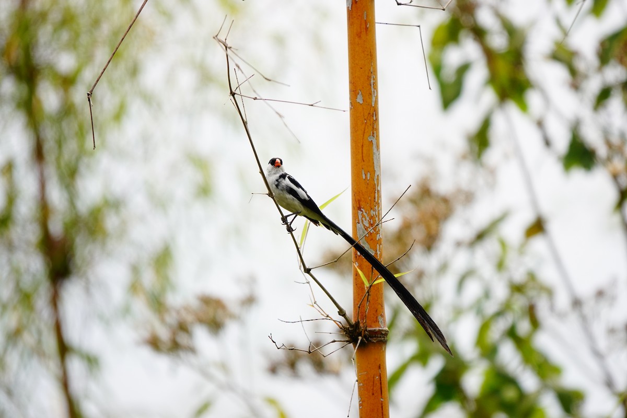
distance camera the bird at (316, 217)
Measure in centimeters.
114.2 cm
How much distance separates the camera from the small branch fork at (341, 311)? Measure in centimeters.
92.6 cm
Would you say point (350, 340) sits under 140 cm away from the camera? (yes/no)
yes
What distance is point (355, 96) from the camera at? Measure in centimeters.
95.3 cm
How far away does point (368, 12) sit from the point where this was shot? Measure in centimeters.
95.5 cm
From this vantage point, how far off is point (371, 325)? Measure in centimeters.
96.2 cm
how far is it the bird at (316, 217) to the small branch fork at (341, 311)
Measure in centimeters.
23.6 cm
